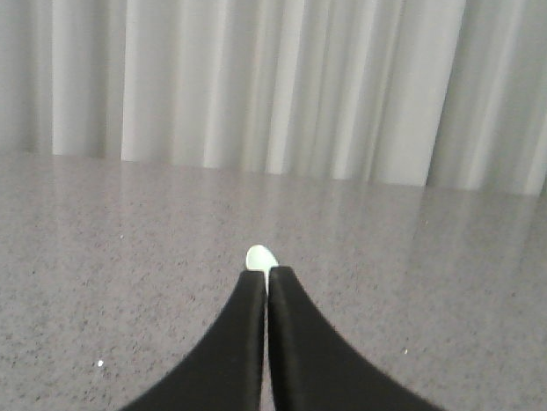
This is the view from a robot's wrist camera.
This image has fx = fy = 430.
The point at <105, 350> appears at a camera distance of 30.2cm.
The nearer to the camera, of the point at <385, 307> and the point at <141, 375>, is the point at <141, 375>.
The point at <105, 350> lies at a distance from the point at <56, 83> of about 56.0cm.
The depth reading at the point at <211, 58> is 72.3cm.
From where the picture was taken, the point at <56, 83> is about 70.7cm away.
